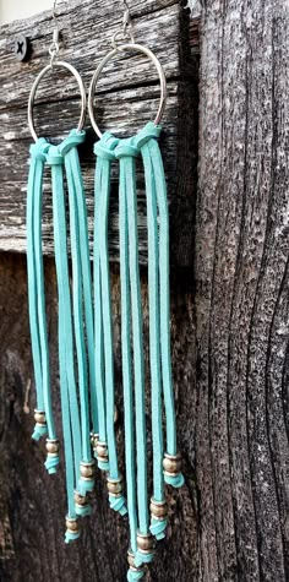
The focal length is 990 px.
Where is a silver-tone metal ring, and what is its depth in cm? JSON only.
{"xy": [104, 63], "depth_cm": 30.7}
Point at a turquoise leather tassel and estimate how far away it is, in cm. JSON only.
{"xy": [137, 344], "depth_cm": 30.5}
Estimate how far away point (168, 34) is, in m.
0.302
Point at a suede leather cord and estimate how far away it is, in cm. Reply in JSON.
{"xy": [126, 331], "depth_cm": 31.0}
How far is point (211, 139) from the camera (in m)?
0.307
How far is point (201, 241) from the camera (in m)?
0.314
